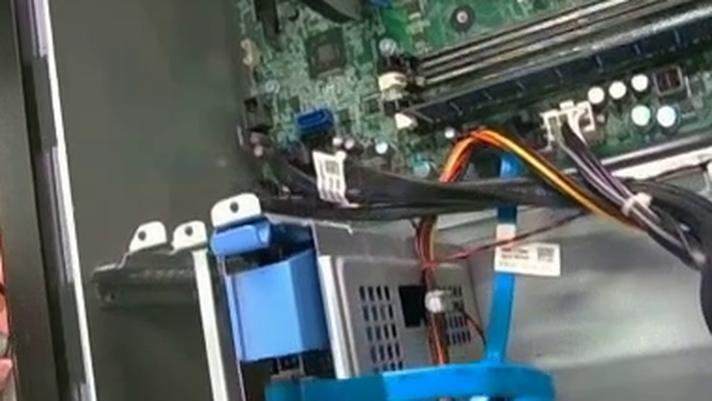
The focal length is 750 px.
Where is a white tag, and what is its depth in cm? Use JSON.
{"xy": [518, 257], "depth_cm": 28.4}
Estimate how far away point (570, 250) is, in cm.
33.6
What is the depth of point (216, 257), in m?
0.232
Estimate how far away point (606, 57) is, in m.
0.293
